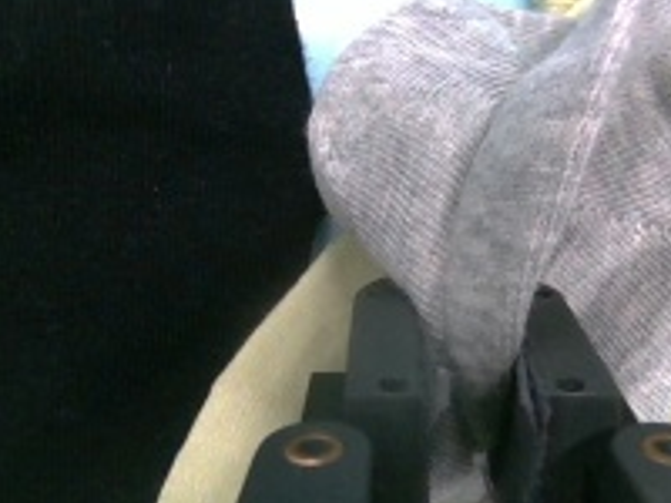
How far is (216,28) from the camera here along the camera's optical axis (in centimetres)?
10.3

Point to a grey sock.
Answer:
(578,172)

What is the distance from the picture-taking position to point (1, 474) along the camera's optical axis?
0.101m

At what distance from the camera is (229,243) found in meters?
0.107

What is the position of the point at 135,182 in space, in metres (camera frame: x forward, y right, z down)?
(0.102, -0.027, -0.009)

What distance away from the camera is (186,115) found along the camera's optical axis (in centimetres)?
10.2

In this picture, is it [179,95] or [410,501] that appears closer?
[410,501]

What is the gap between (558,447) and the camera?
75 millimetres

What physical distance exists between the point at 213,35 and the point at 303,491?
0.213 ft

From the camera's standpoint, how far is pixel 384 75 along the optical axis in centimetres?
9.2

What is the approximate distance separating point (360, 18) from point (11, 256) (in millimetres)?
64

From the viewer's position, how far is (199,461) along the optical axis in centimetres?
10.6

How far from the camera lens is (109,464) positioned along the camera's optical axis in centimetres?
10.6

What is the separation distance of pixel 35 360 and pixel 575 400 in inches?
2.82

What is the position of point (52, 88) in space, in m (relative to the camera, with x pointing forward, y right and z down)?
(0.097, -0.036, -0.021)

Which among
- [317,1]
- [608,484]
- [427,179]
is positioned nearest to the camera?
[608,484]

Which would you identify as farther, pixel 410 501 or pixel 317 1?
pixel 317 1

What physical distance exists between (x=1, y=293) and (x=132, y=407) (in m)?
0.024
